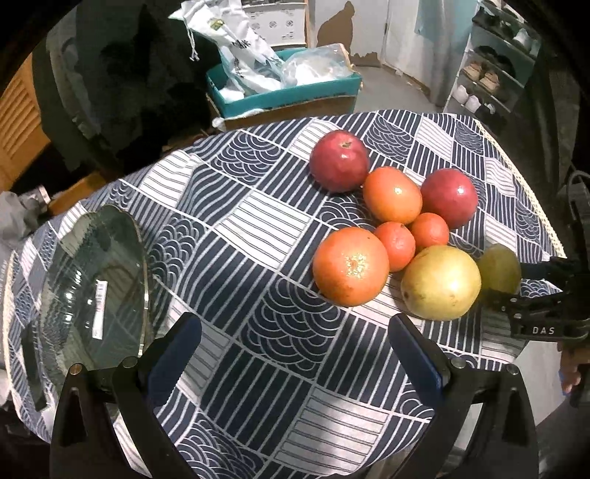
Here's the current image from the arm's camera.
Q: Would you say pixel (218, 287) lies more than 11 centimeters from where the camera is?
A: yes
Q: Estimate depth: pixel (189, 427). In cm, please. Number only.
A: 13.8
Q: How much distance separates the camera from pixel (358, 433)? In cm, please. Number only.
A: 13.1
